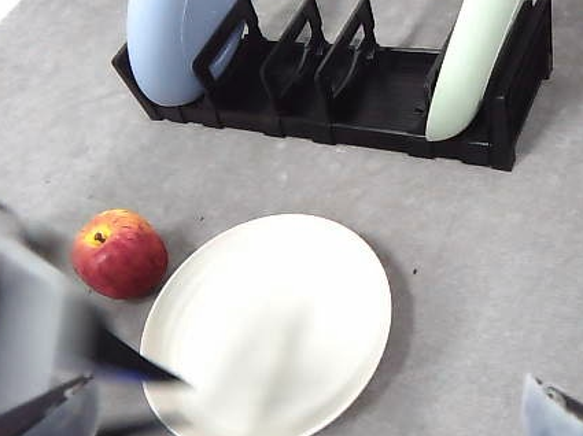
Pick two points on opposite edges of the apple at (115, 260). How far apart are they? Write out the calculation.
True size: about 7.2 cm
Edge pixels: (89, 287), (151, 225)
Apparent size = sqrt((151 - 89)^2 + (287 - 225)^2) = 88 px
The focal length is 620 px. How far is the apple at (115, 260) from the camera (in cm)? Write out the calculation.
Distance from the camera = focal length * true size / apparent size = 620 * 7.2 / 88 = 50.7 cm
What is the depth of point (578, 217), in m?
0.457
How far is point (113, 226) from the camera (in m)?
0.510
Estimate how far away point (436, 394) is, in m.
0.419
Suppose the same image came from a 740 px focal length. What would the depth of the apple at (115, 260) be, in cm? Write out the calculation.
Distance from the camera = focal length * true size / apparent size = 740 * 7.2 / 88 = 60.5 cm
